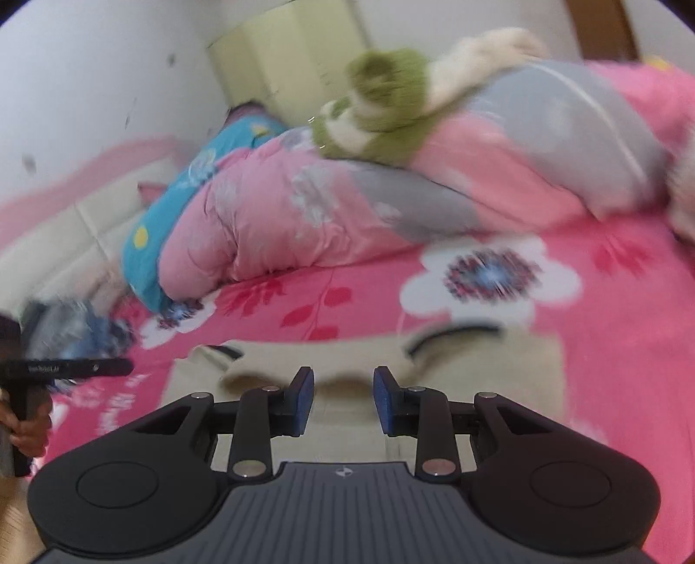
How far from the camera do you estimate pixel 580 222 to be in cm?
41.7

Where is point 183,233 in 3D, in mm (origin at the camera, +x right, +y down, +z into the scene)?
(-329, -132, 604)

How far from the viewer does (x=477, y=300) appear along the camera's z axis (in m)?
0.376

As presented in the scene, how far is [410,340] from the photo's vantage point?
32.5 centimetres

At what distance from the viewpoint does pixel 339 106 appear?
1.750 feet

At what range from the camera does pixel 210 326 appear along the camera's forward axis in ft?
1.817

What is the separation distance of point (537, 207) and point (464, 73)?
230mm

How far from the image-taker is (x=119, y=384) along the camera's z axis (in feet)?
1.559

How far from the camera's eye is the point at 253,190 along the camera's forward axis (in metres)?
0.543

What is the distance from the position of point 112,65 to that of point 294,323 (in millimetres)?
1803

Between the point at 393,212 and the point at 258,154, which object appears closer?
the point at 393,212

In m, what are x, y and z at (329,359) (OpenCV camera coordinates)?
(-0.016, 0.066, 0.341)

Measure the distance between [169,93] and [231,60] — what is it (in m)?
0.599

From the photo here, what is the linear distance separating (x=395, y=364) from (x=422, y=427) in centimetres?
23.2

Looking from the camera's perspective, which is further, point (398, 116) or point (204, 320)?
point (204, 320)

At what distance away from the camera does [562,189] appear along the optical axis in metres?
0.385

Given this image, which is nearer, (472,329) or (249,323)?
(472,329)

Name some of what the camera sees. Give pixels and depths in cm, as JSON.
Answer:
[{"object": "blue pillow", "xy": [174, 204], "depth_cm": 65.1}]
